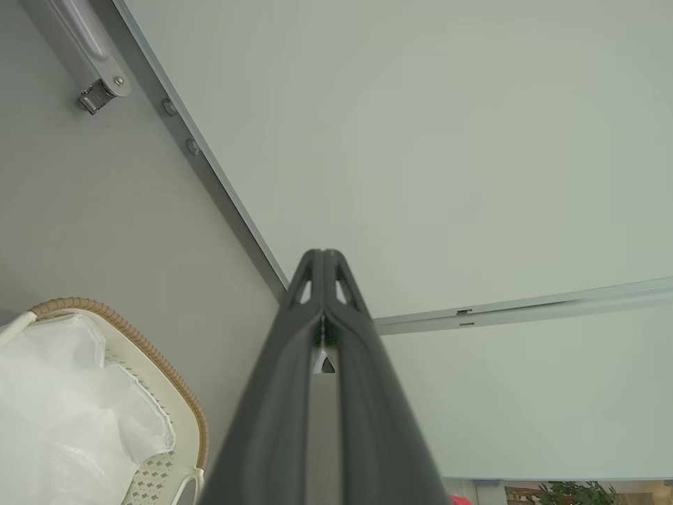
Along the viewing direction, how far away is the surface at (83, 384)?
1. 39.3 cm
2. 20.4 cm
1
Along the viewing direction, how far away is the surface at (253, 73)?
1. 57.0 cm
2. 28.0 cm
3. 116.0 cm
1
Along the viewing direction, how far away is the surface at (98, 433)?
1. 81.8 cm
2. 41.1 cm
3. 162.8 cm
2
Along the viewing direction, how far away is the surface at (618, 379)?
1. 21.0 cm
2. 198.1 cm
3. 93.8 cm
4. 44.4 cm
3
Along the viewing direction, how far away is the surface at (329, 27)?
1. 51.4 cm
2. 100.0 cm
1
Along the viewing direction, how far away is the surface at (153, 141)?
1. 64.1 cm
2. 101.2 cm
1
